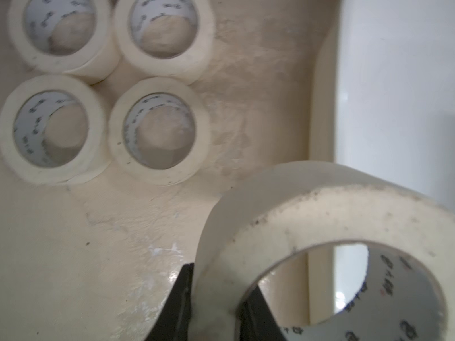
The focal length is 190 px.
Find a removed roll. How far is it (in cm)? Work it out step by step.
Pixel: (156, 93)
Edges: (159, 77), (159, 185)
Apparent span = 185 - 77 = 108 px
Actual span ≈ 11.2 cm
Depth = focal length * actual span / apparent span = 190 * 11.2 / 108 = 19.7 cm
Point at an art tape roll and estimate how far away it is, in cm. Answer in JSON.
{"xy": [35, 17], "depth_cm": 22.7}
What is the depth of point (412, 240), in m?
0.06
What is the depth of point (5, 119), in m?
0.21
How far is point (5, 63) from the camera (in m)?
0.24
